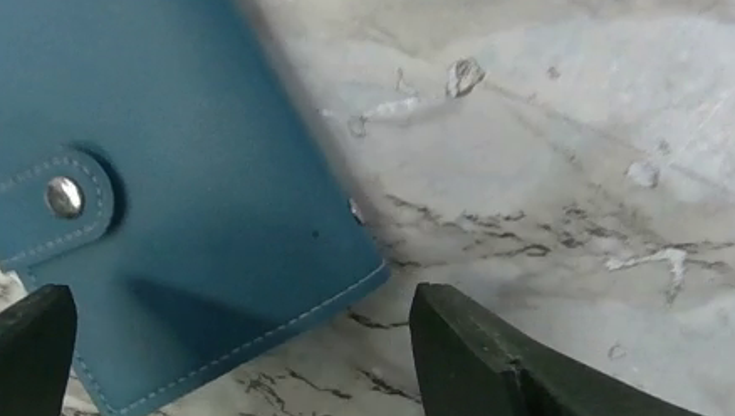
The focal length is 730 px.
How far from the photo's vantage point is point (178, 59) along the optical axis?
14.6 cm

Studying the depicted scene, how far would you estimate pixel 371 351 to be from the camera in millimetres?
174

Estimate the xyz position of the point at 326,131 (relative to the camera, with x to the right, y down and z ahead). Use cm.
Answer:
(-1.0, -1.7, 16.5)

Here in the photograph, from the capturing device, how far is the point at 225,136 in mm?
150

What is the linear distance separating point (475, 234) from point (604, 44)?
4.7 cm

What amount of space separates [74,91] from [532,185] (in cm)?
10.0

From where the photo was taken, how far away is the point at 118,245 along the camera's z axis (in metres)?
0.156

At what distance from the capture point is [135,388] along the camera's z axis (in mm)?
164

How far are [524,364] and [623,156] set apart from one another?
0.071 m

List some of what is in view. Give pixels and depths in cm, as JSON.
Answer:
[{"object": "card holder", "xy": [123, 136], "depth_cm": 15.0}]

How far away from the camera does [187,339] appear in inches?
6.29

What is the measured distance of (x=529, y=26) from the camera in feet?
0.509

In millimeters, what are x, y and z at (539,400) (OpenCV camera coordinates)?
(20, 23, 91)

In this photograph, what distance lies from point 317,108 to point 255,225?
3.1 centimetres

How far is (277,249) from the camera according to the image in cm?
15.4
